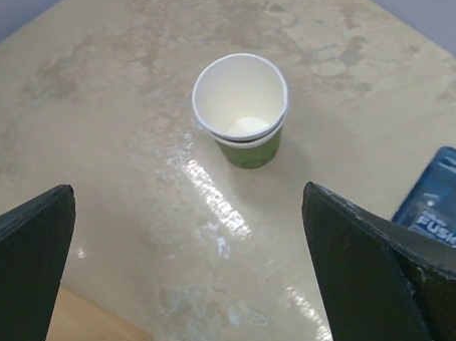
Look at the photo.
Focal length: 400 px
- Please estimate how far the blue package at (454, 205) lies ahead of the gripper tips along its pointing axis. Answer in cm.
- 12 centimeters
